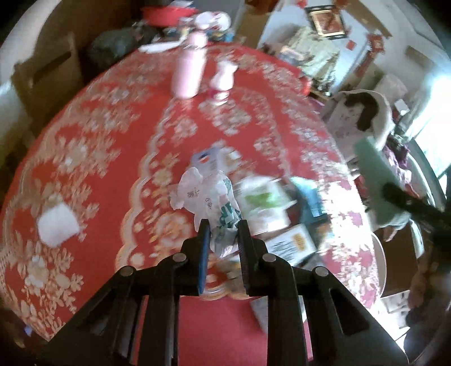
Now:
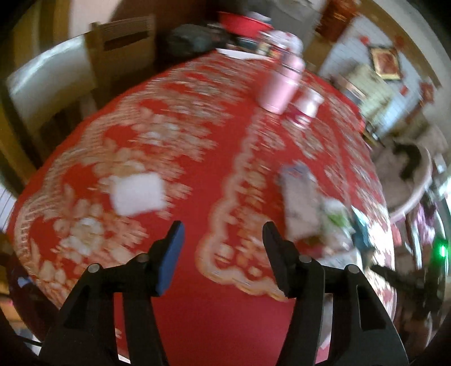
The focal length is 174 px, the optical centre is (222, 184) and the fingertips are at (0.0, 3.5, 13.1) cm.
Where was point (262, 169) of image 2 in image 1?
[171, 164]
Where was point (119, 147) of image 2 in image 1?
[44, 184]
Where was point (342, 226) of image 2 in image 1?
[270, 206]
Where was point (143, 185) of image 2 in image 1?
[54, 217]
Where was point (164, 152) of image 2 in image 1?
[75, 176]
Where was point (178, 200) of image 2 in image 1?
[90, 220]
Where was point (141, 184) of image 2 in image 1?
[52, 217]
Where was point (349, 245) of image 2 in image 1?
[284, 224]
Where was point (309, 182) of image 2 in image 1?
[219, 163]
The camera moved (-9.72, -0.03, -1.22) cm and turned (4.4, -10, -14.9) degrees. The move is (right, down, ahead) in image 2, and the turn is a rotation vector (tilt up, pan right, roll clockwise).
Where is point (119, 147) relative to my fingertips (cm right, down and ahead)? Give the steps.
Match in image 1: (44, 184)
Lens distortion: too large to triangulate
Depth ~ 24.0 cm
Right of the camera ~ -16.6 cm
Down from the camera ~ -5.8 cm
From the fingertips = (right, down, depth) - fingertips = (-16.6, -5.8, 24.0) - (0.0, 3.5, 13.1) = (-16.6, -9.3, 10.9) cm
Would the fingertips close on that exact spot? no
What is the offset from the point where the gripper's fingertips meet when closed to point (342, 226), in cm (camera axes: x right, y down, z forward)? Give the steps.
Match in image 1: (270, 206)
Lens distortion: too large to triangulate
Depth ~ 21.6 cm
Right of the camera ~ 18.4 cm
Down from the camera ~ 6.5 cm
From the fingertips = (right, down, depth) - fingertips = (18.4, 6.5, 21.6) - (0.0, 3.5, 13.1) = (18.4, 3.0, 8.5) cm
Would the fingertips close on that exact spot? no
